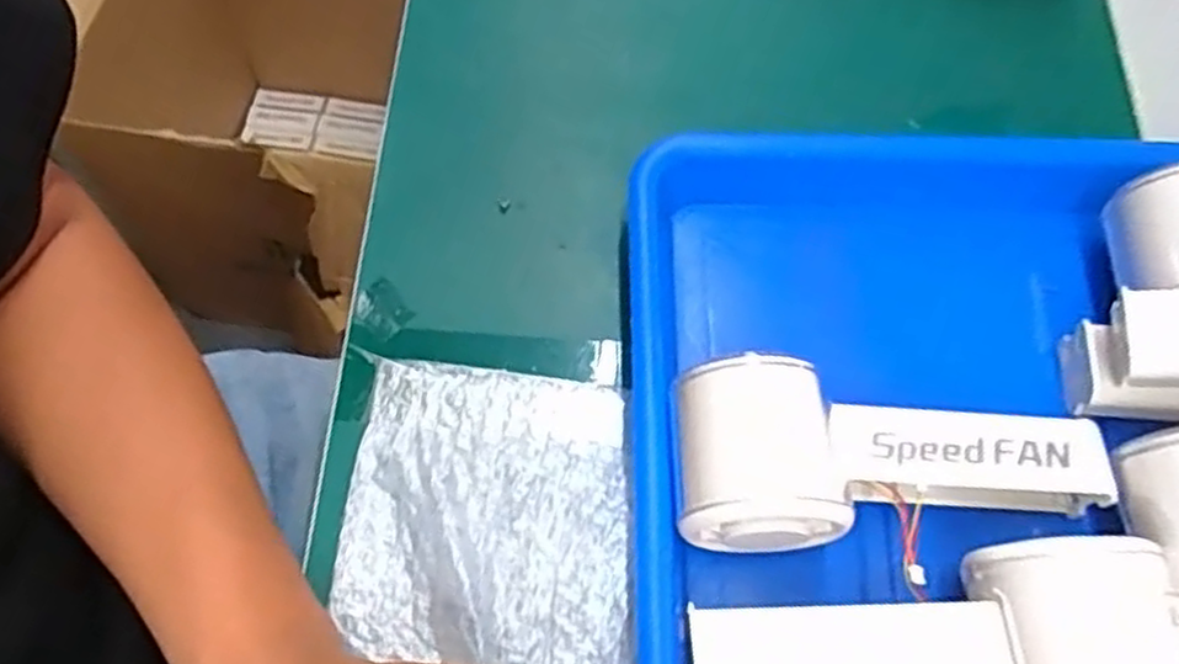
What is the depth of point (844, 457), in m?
0.296
